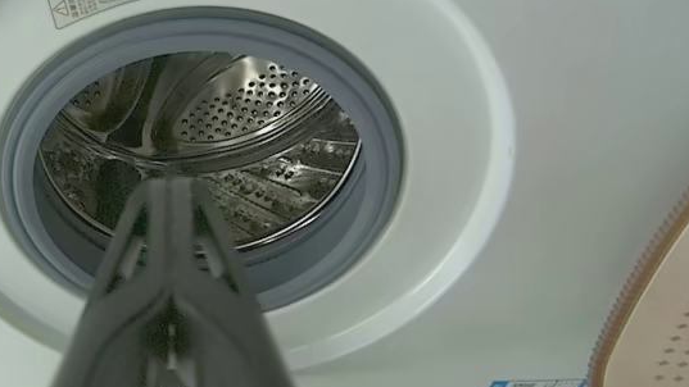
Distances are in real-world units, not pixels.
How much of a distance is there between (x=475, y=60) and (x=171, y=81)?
50.3cm

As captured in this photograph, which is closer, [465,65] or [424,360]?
[465,65]

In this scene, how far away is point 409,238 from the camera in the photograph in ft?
2.03

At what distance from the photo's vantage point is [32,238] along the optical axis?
53.0 centimetres

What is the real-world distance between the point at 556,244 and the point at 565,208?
1.70 inches

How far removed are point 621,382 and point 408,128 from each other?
11.19 inches

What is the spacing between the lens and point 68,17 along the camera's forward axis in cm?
40.4

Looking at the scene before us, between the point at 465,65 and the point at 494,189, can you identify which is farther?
the point at 494,189

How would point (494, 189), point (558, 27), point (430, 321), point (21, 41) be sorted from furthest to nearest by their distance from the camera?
point (430, 321)
point (494, 189)
point (558, 27)
point (21, 41)

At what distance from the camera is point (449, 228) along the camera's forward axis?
2.024 feet

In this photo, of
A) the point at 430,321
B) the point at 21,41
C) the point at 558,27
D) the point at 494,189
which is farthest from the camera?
the point at 430,321

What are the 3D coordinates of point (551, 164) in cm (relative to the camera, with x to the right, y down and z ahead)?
(15.7, -2.4, 56.7)

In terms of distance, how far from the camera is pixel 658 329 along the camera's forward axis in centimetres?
60.0

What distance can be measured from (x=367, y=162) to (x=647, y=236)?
271mm

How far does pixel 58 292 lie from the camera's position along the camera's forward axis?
1.913 feet

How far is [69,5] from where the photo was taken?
398 mm

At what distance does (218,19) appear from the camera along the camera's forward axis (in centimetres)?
43.3

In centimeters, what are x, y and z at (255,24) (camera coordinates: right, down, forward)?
(-6.1, -11.9, 44.3)

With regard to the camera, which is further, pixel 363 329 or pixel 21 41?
pixel 363 329

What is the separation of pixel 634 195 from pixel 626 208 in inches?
0.57

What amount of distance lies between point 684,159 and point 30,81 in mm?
523

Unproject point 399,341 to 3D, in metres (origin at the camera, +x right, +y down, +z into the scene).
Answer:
(0.050, 0.150, 0.692)

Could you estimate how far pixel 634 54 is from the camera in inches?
20.13
